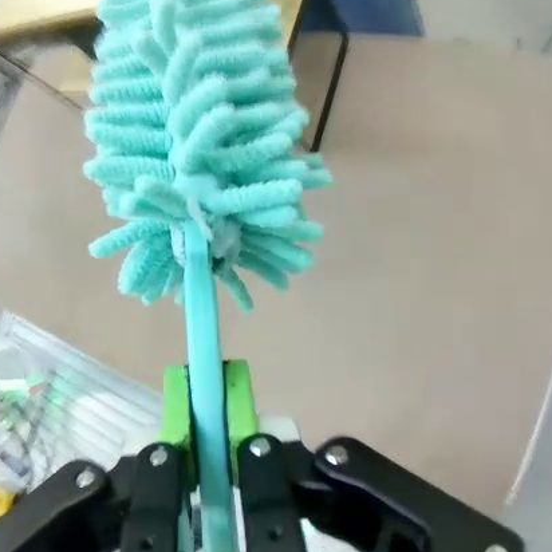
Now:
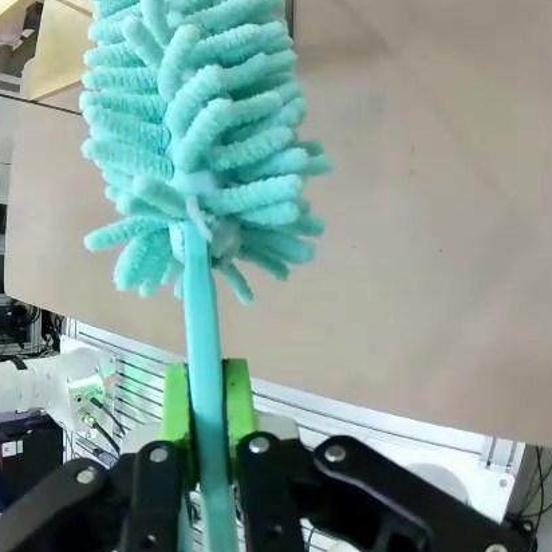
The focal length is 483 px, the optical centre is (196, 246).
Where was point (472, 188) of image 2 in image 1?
[454, 299]
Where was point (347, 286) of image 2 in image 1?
[323, 357]
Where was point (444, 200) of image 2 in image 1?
[428, 303]
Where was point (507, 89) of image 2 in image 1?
[504, 225]
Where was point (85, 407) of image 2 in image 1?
[5, 409]
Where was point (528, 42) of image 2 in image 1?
[532, 191]
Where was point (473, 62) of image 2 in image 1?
[482, 195]
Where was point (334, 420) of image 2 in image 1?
hidden
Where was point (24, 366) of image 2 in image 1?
out of view
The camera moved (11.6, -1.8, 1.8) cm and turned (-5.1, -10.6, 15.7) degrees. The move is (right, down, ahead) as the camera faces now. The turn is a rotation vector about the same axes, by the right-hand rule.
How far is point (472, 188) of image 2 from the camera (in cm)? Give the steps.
Same point in image 1: (454, 299)
Lens distortion: too large to triangulate
Depth ~ 43.1 cm
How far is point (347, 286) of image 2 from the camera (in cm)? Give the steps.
Same point in image 1: (323, 357)
Lens distortion: small
Without the rotation = (323, 357) rotated by (5.1, 10.6, -15.7) degrees = (443, 266)
Shift in x = 443 - 347 = 96 px
Pixels from centre = 443 - 196 = 247 px
Depth = (focal length * move right - pixels from centre * move ahead) / shift = (483 * 11.6 - 247 * 1.8) / 96 = (5602.8 - 444.6) / 96 = 5158.2 / 96 = 53.7 cm
